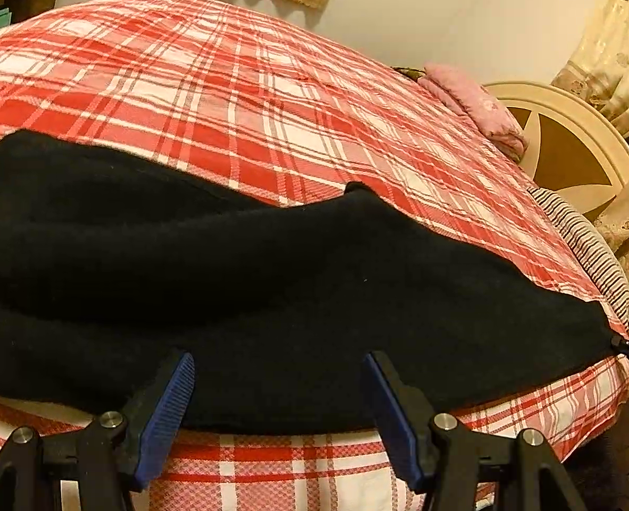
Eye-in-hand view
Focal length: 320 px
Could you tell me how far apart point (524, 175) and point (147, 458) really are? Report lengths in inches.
65.3 in.
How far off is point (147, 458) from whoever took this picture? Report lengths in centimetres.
5.9 cm.
